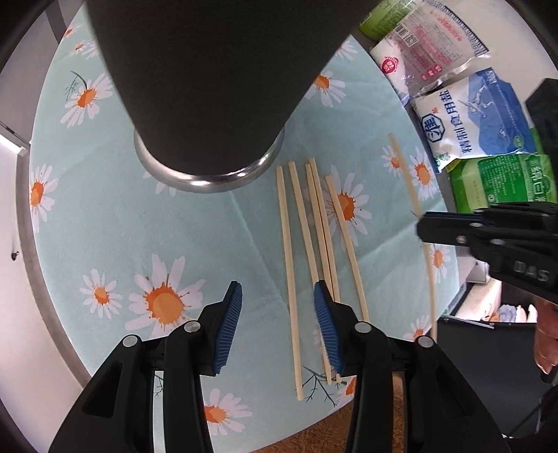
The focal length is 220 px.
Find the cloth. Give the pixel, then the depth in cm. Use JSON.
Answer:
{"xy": [115, 227], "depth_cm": 11.9}

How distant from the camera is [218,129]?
7.9cm

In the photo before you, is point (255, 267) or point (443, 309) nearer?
point (255, 267)

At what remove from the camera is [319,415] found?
0.155 metres

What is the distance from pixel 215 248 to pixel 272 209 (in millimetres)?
49

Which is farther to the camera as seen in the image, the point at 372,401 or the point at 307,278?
the point at 307,278

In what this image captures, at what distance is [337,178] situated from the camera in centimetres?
17.3

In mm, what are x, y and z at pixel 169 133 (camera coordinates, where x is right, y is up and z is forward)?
(-48, 43, 77)

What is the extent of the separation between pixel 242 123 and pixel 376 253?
15.7cm

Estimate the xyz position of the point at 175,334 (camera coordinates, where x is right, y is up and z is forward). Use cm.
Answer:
(-4.1, -3.9, 7.0)

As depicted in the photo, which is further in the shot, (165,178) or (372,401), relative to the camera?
(165,178)

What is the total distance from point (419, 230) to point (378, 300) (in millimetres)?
79

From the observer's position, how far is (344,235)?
171 millimetres

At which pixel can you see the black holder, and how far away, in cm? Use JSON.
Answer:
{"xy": [209, 87], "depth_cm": 5.2}

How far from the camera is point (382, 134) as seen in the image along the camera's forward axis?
0.196m

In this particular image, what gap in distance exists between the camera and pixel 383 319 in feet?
0.593

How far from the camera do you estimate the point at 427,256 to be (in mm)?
207

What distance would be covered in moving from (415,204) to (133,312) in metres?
0.283

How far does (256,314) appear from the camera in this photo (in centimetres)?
14.6
